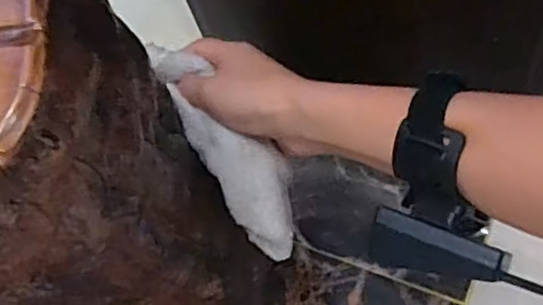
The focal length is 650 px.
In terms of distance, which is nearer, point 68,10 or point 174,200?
point 68,10

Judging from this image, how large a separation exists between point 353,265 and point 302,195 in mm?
83

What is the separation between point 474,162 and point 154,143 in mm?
169

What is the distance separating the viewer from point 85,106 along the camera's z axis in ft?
0.85

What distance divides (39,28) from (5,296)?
0.350 ft

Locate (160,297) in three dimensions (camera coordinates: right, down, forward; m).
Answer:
(-0.061, 0.081, 0.380)

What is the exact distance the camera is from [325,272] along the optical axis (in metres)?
0.58

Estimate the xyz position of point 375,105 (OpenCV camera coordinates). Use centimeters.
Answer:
(5.6, -2.5, 34.3)

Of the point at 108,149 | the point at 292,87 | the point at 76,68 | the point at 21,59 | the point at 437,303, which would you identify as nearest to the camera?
the point at 21,59

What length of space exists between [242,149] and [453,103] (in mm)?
143

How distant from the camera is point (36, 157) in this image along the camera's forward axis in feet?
0.74

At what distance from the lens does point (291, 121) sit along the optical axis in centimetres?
37.1

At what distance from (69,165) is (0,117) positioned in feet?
0.13

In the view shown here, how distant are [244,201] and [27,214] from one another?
169 mm

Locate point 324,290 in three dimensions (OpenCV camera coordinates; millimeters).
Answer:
(48, 122, 577)

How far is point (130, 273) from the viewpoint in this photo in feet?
1.16

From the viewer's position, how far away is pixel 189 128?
42.0 centimetres

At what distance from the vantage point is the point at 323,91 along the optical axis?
1.167 ft

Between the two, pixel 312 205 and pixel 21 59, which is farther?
pixel 312 205

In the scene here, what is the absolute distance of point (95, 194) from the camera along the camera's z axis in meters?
0.28

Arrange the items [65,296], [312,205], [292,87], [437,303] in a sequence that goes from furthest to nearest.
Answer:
[312,205]
[437,303]
[292,87]
[65,296]

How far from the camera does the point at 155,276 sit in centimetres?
36.8

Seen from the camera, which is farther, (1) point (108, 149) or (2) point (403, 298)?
(2) point (403, 298)
